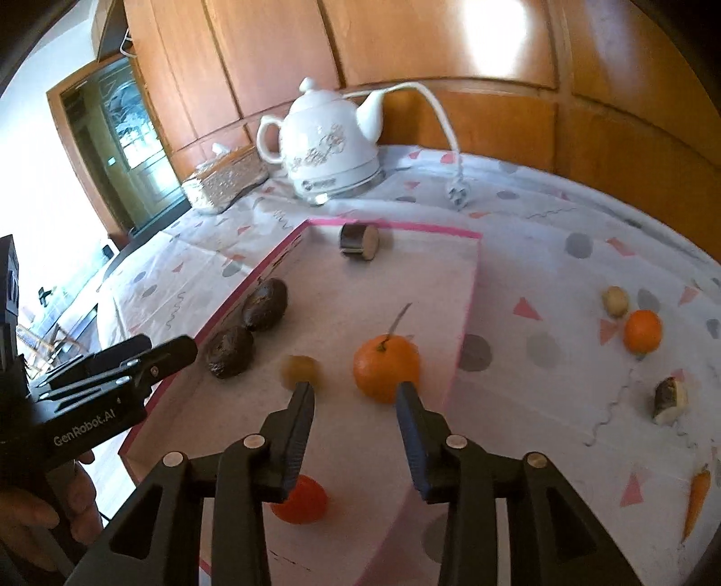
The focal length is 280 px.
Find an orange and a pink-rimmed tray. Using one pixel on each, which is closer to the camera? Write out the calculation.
Orange: at (389, 365), depth ≈ 14.6 cm
Pink-rimmed tray: at (344, 302), depth ≈ 23.1 cm
Depths: 14.6 < 23.1
Answer: orange
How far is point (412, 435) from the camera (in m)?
0.09
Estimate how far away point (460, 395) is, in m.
0.16
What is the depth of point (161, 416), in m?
0.17
